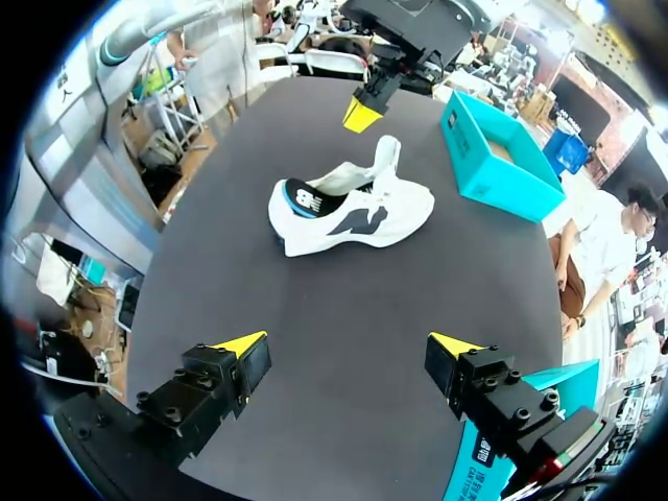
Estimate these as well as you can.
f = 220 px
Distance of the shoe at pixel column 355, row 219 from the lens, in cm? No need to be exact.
The depth is 31 centimeters.
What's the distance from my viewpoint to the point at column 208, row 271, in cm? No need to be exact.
Maybe 33 centimeters.
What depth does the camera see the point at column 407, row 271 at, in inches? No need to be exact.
Approximately 14 inches.
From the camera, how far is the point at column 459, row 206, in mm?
Its depth is about 444 millimeters.
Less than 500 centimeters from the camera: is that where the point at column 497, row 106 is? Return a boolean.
true
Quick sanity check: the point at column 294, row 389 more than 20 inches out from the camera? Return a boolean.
false
